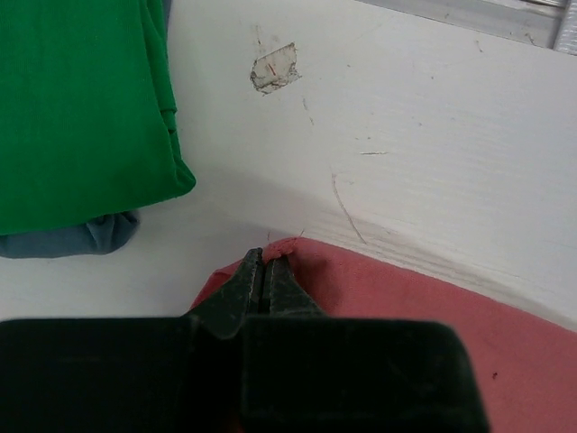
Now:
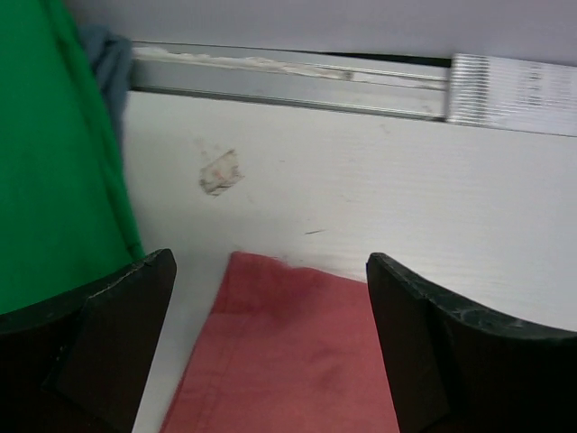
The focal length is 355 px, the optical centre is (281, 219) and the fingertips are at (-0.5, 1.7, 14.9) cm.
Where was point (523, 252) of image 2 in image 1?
out of view
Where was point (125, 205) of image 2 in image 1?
[165, 64]
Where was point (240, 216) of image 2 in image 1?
[290, 120]
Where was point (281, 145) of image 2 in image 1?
[351, 47]
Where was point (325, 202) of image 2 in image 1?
[392, 122]
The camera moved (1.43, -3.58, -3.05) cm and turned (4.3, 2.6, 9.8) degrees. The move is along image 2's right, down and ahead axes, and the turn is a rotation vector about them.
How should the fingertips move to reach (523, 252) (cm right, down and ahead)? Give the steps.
Same point in image 1: out of view, so can't triangulate
Estimated depth ≈ 22.1 cm
Right of the camera = (x - centre x) * depth / focal length = (523 - 281) * 22.1 / 355 = 15.1 cm
Down from the camera = (y - centre y) * depth / focal length = (252 - 219) * 22.1 / 355 = 2.1 cm
Offset = (right, down, depth) - fingertips = (15.1, 2.1, 22.1) - (-0.5, 1.7, 14.9) = (15.6, 0.4, 7.2) cm
Would the fingertips close on that exact spot? no
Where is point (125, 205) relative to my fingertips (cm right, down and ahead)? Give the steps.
Same point in image 1: (165, 64)
Lens distortion: small
Corrected for the turn = (165, 64) rotated by (-4.3, -2.6, -9.8) degrees = (128, 115)
Shift in y = 115 - 205 = -90 px
Pixels from centre = 115 - 219 = -104 px
Depth = (focal length * move down - pixels from centre * move ahead) / shift = (355 * (-3.58) - (-104) * (-3.05)) / (-90) = (-1270.9 - 317.2) / (-90) = -1588.1 / (-90) = 17.6 cm
Right of the camera = (x - centre x) * depth / focal length = (125 - 281) * 17.6 / 355 = -7.7 cm
Down from the camera = (y - centre y) * depth / focal length = (205 - 219) * 17.6 / 355 = -0.7 cm
Offset = (right, down, depth) - fingertips = (-7.7, -0.7, 17.6) - (-0.5, 1.7, 14.9) = (-7.2, -2.4, 2.7) cm
Would the fingertips close on that exact spot? no
